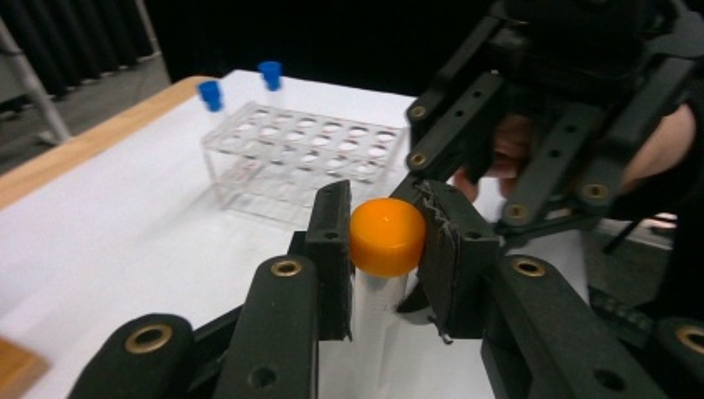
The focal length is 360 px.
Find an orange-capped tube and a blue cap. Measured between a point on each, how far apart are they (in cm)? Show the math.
Orange-capped tube: at (387, 223), depth ≈ 10.1 cm
Blue cap: at (269, 67), depth ≈ 29.4 cm
Difference across the image ≈ 13.8 cm
Depth difference = 29.4 − 10.1 = 19.3 cm
Total distance = √(difference across the image² + depth difference²) = √(13.8² + 19.3²) = 23.7 cm
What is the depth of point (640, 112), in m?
0.109
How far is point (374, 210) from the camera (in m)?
0.106
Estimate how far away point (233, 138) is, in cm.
30.0
